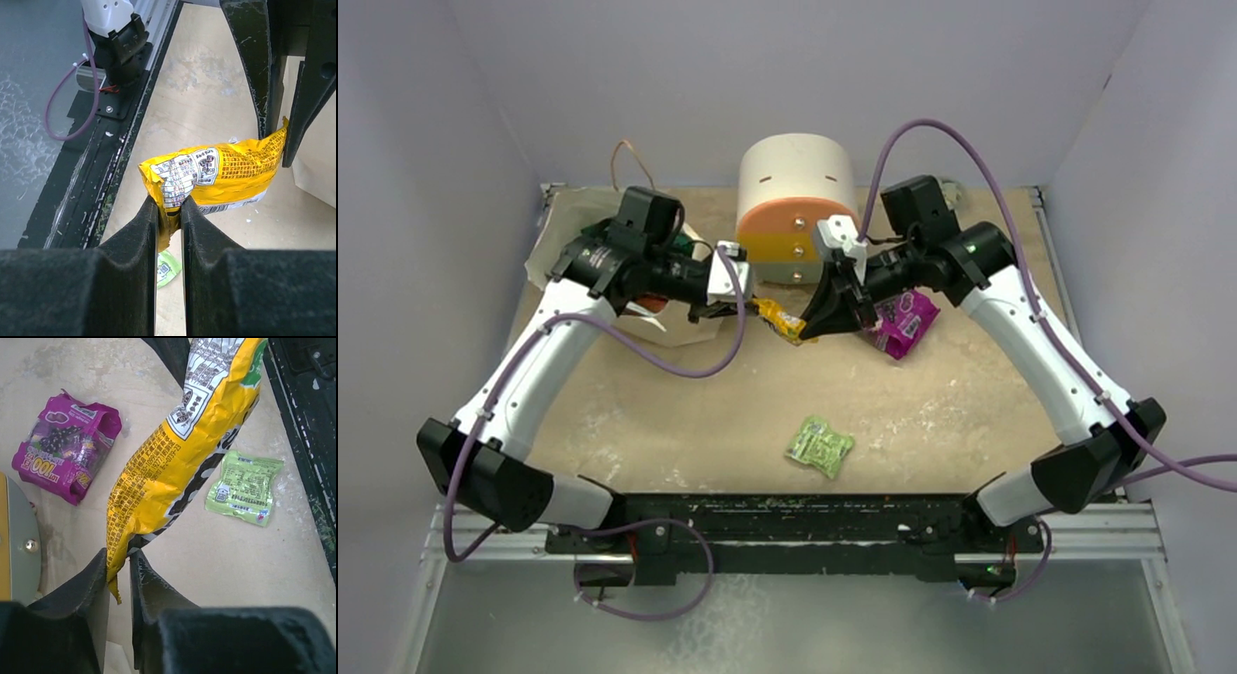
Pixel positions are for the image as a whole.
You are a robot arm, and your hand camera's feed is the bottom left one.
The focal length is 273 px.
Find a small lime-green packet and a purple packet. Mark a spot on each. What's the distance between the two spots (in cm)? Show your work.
Small lime-green packet: at (244, 487), depth ≈ 39.6 cm
Purple packet: at (65, 446), depth ≈ 42.9 cm
Difference in the image plane ≈ 27.6 cm
Depth difference = 42.9 − 39.6 = 3.3 cm
Straight-line distance = √(difference in the image plane² + depth difference²) = √(27.6² + 3.3²) = 27.8 cm
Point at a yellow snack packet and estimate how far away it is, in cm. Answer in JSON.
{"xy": [174, 457], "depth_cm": 9.5}
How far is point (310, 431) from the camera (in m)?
0.398
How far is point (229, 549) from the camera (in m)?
0.395
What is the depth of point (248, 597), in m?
0.374
